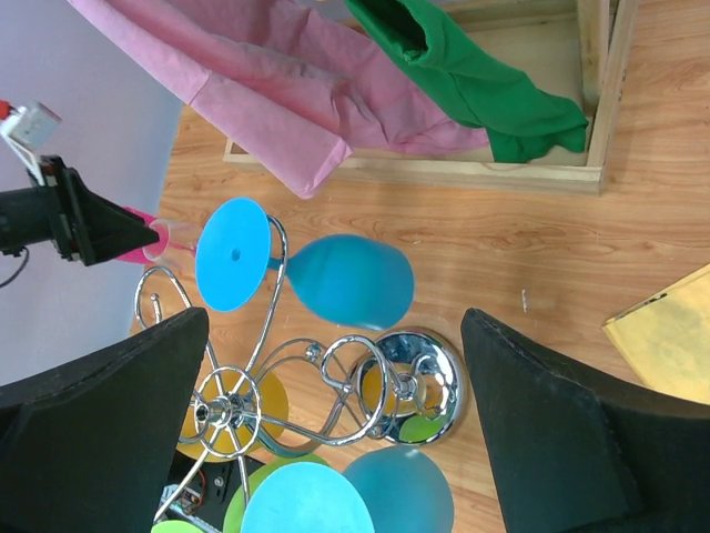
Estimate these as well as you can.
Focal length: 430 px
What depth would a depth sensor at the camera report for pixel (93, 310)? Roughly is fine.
That's 86 cm.
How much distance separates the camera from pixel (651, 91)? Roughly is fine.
It's roughly 48 cm from the lens.
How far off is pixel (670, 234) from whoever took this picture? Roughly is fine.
That's 44 cm.
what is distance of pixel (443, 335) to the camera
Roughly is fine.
Somewhere near 54 cm.
